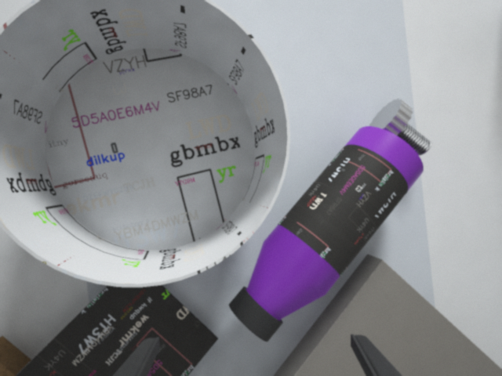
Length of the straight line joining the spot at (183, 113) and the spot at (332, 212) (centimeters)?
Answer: 10.4 cm.
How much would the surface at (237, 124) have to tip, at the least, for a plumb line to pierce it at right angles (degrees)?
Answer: 0°.
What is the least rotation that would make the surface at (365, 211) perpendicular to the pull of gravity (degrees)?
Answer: 4°.
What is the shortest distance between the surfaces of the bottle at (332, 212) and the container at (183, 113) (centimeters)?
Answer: 2.1 cm.
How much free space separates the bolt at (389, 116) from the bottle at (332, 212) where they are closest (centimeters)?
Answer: 0.6 cm.
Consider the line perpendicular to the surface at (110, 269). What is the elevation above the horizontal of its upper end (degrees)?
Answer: 0°.
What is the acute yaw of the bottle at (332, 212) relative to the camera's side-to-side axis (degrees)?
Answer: 48°.
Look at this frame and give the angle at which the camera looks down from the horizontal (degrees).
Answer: 79°.
